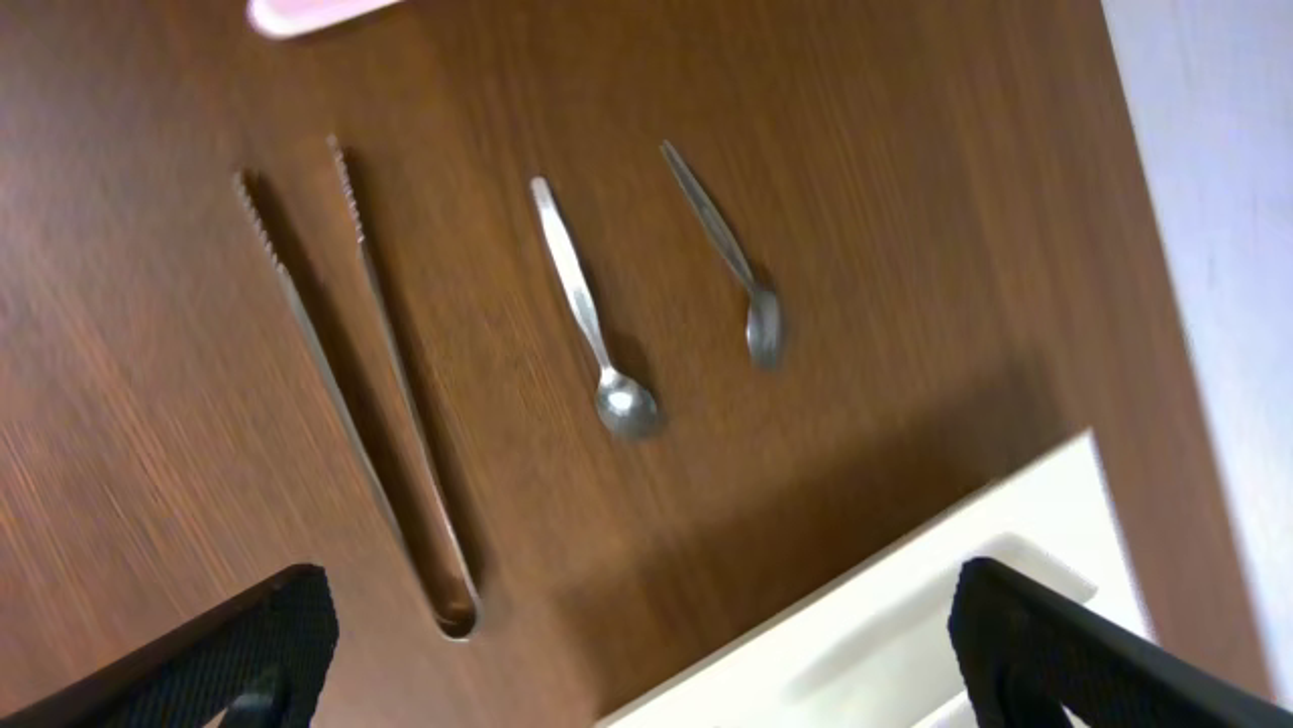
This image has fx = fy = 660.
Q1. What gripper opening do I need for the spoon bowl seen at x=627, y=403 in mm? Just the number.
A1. 36

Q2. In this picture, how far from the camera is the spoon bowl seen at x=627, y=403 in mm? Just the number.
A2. 321

